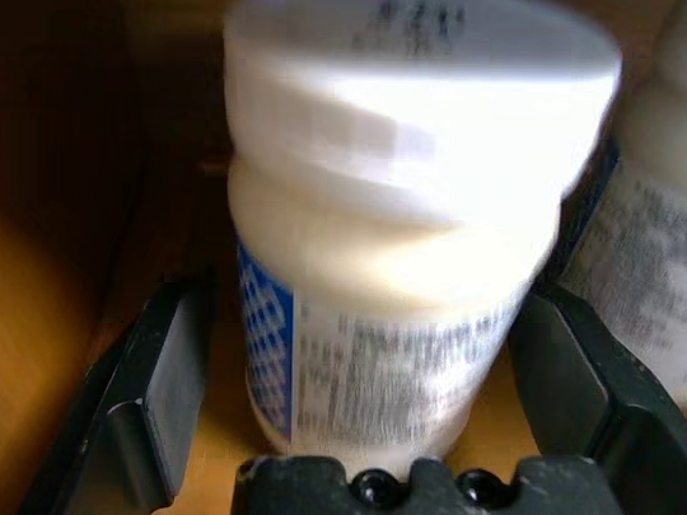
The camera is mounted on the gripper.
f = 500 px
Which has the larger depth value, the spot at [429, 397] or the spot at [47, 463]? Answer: spot at [429, 397]
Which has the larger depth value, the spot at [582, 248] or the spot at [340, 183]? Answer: spot at [582, 248]
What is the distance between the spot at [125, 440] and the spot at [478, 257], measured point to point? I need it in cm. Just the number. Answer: 5.4
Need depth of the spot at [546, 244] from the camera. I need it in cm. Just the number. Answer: 8.3
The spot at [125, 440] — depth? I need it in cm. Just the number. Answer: 6.6
